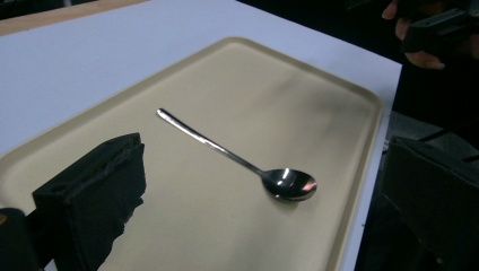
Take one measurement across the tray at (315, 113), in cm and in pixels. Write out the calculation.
Physical size ≈ 34.2 cm
Edge pixels: (6, 154), (367, 154)
Size in the image = 367 - 6 = 361 px
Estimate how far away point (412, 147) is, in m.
0.07
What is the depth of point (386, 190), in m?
0.09
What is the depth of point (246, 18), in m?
0.52
